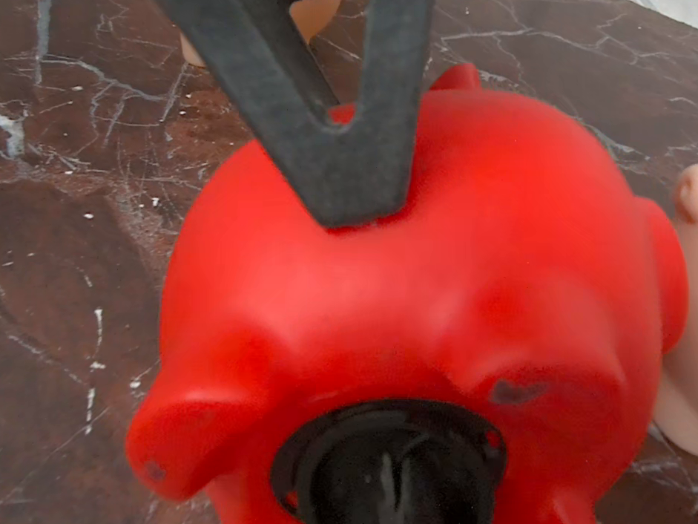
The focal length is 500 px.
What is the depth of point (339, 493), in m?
0.089
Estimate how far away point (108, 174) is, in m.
0.228
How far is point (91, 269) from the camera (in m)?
0.191
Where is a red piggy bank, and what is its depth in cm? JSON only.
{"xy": [501, 303], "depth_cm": 7.8}
